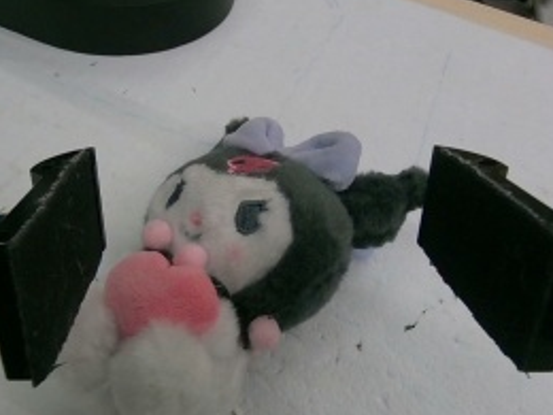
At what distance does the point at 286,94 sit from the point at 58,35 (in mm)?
126

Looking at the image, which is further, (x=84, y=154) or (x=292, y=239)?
(x=292, y=239)

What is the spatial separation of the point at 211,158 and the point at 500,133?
17.8 centimetres

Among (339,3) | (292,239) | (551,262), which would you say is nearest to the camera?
(551,262)

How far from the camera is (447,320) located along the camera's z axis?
7.27 inches

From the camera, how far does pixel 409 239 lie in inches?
8.07

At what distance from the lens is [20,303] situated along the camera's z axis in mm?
67

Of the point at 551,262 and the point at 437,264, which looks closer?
the point at 551,262

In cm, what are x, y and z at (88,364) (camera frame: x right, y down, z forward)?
(-4.8, 4.1, 11.4)

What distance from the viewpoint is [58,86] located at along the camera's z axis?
0.223m

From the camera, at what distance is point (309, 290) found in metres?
0.136

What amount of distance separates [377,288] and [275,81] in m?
0.127

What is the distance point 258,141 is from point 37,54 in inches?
6.07

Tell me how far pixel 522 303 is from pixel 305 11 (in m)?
0.263

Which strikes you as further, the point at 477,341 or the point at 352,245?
the point at 477,341

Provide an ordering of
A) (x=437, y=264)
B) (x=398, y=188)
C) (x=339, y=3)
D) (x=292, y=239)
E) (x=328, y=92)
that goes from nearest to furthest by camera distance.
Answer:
(x=437, y=264) → (x=292, y=239) → (x=398, y=188) → (x=328, y=92) → (x=339, y=3)

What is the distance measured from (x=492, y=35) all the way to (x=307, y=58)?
138mm

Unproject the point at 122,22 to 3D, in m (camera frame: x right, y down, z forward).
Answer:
(-0.080, -0.096, 0.230)

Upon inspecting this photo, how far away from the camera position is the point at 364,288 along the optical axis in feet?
0.611

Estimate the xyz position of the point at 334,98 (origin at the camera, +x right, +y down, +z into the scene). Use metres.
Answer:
(0.031, -0.059, 0.254)

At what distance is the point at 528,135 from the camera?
263 millimetres

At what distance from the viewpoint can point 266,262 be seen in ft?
0.429

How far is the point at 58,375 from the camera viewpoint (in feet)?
0.473
